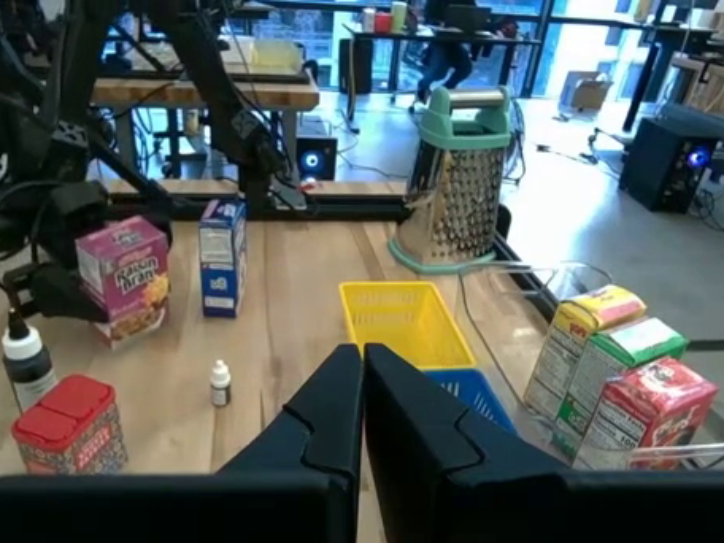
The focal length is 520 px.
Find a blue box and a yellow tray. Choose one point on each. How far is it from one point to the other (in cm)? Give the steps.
Blue box: at (221, 223), depth ≈ 56.5 cm
Yellow tray: at (397, 315), depth ≈ 60.5 cm
Offset in the image plane ≈ 22.4 cm
Depth offset = 60.5 − 56.5 = 4.0 cm
Straight-line distance = √(offset in the image plane² + depth offset²) = √(22.4² + 4.0²) = 22.8 cm
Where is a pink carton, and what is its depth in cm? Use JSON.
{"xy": [123, 253], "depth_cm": 49.5}
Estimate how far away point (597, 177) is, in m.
3.711
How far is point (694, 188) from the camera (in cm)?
302.8
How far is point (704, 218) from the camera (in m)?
3.130
